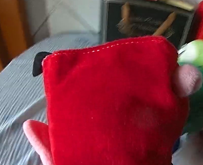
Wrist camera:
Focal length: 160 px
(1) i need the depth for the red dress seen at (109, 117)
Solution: Approx. 71 millimetres.
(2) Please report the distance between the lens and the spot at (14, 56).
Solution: Approx. 450 millimetres.
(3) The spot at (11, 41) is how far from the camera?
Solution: Approx. 416 millimetres.
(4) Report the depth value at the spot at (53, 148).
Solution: Approx. 75 millimetres.
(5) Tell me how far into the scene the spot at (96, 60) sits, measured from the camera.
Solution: Approx. 80 millimetres.
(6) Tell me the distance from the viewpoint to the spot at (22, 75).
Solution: Approx. 350 millimetres.
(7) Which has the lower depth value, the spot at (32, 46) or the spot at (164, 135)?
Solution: The spot at (164, 135).
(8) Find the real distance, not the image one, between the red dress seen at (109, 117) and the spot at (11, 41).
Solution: Approx. 471 millimetres.
